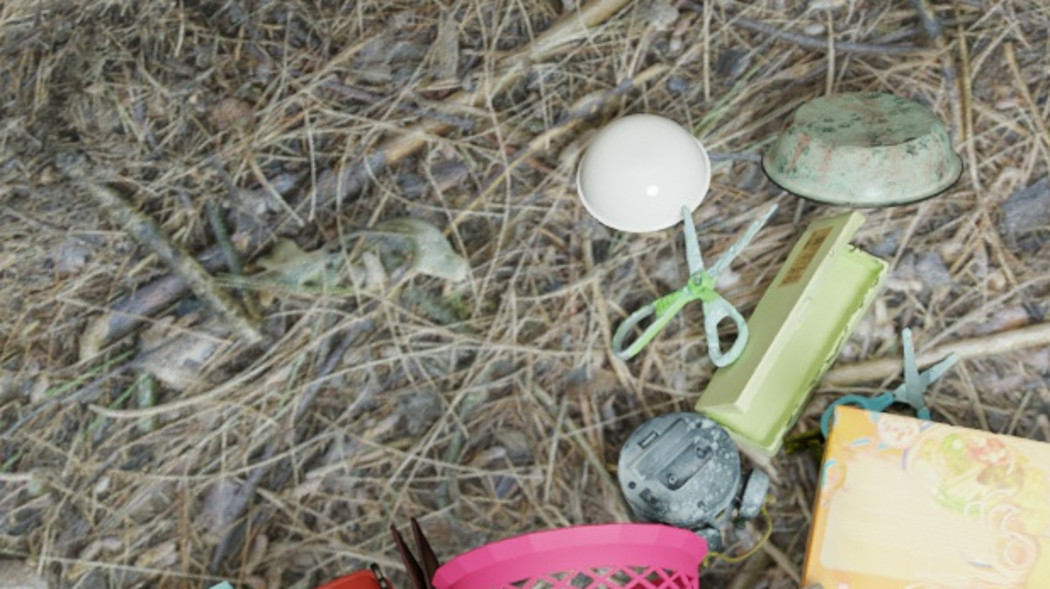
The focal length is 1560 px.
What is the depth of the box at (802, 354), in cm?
118.2
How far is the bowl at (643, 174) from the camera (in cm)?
126.1
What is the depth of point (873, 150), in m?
1.190
